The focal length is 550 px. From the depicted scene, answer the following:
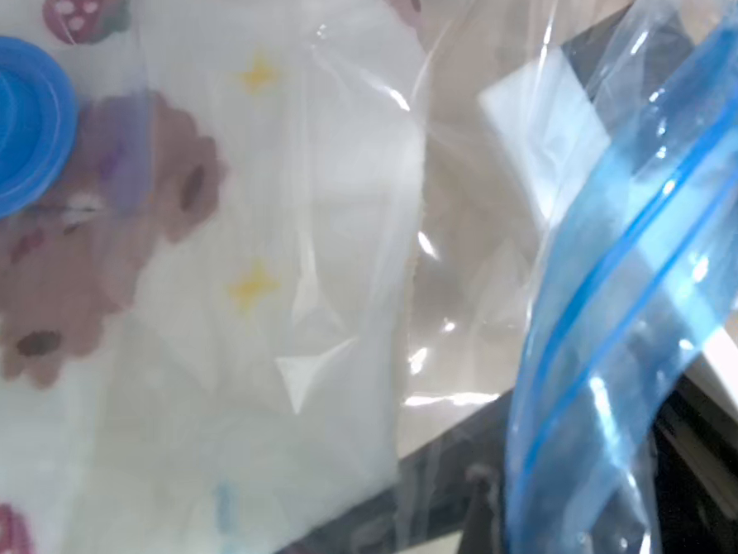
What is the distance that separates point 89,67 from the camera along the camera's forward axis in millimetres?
231

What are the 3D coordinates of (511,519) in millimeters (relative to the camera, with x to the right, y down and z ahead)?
(21, 33, 83)

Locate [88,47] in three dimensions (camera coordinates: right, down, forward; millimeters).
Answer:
(-101, -82, 232)

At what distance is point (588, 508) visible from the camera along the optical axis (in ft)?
0.260

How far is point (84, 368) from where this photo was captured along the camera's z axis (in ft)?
0.727

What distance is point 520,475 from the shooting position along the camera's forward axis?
8.4cm

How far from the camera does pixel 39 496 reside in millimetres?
217

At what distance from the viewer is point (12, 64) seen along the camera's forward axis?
8.38 inches

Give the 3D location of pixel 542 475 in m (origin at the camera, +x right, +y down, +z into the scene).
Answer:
(0.025, 0.026, 0.080)

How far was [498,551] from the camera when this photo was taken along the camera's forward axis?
80 mm

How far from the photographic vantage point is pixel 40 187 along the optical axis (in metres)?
0.213

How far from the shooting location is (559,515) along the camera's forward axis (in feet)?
0.264
